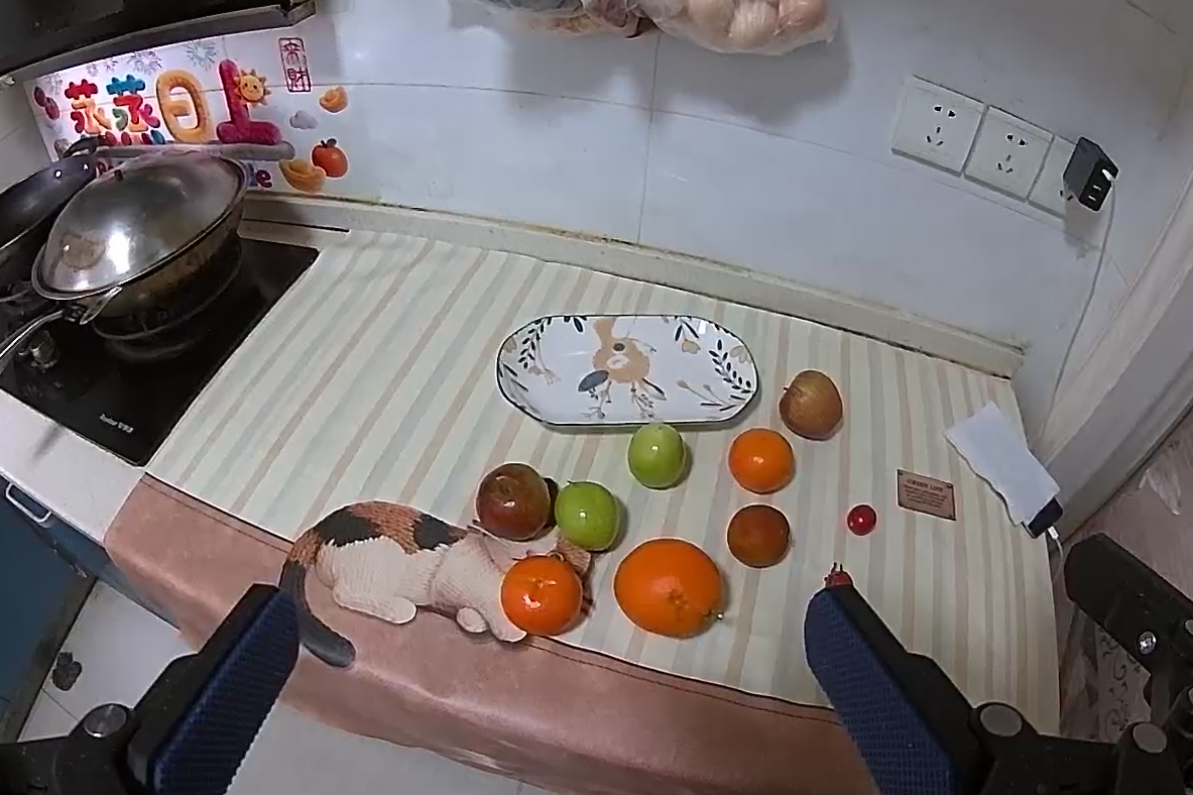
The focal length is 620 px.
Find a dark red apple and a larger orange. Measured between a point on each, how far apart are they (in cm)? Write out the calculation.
Dark red apple: at (513, 498), depth ≈ 50.7 cm
Larger orange: at (665, 585), depth ≈ 44.2 cm
Difference across the image ≈ 12.9 cm
Depth difference = 50.7 − 44.2 = 6.5 cm
Distance = √(difference across the image² + depth difference²) = √(12.9² + 6.5²) = 14.4 cm
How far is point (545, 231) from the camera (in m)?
0.77
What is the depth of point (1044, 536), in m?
0.52
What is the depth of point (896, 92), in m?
0.50
